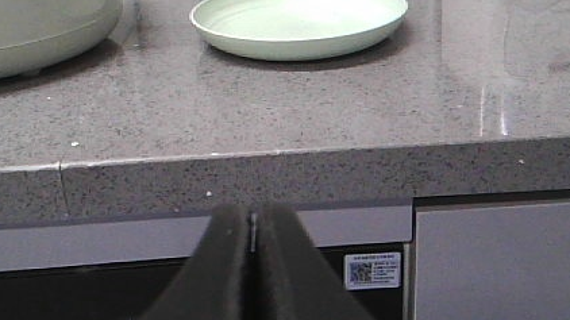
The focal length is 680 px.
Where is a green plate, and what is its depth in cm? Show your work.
Pixel: (289, 19)
Edges: (191, 20), (400, 20)
Apparent size = 400 - 191 = 209 px
Physical size ≈ 18.7 cm
Depth = focal length * physical size / apparent size = 680 * 18.7 / 209 = 60.8 cm
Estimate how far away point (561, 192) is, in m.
0.449
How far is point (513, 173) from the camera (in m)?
0.429
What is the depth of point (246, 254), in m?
0.099
